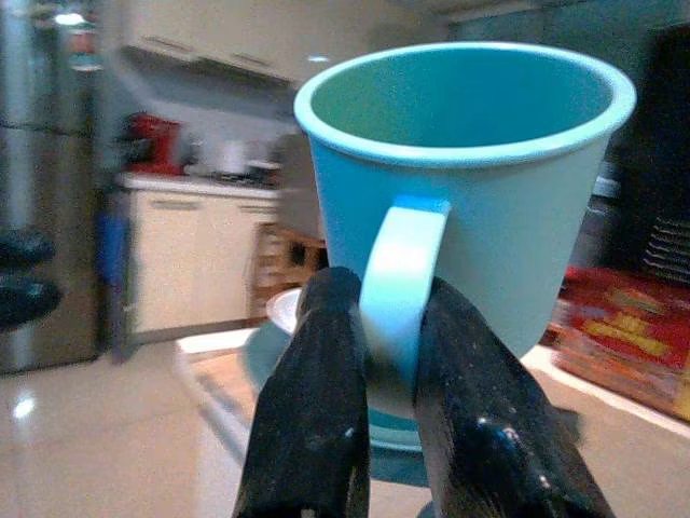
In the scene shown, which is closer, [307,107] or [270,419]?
[270,419]

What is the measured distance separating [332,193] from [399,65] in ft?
0.203

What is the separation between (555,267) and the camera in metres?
0.116

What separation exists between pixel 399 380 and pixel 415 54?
0.352 ft

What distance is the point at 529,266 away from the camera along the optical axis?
4.25 inches

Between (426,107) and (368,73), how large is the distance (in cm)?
2.3

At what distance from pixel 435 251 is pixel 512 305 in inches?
1.85

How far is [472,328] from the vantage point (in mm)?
71

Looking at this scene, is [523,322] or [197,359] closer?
[523,322]

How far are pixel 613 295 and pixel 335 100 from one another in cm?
42.2

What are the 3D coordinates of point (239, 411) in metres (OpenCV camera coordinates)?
(-0.076, 0.114, 0.316)

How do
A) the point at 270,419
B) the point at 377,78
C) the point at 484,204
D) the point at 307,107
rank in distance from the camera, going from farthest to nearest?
1. the point at 377,78
2. the point at 307,107
3. the point at 484,204
4. the point at 270,419

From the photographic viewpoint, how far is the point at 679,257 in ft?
1.795

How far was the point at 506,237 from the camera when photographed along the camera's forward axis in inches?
3.79

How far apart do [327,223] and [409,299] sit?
50 millimetres

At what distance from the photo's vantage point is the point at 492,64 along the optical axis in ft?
0.444

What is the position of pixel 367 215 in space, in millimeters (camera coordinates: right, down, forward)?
(5, -9, 102)

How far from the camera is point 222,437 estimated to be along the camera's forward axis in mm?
329

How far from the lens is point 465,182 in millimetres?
88

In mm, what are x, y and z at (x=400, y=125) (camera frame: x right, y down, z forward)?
(20, -45, 152)

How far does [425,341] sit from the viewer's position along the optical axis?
74mm

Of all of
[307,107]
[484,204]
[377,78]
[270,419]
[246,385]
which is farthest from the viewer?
[246,385]

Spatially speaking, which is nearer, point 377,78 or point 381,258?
point 381,258
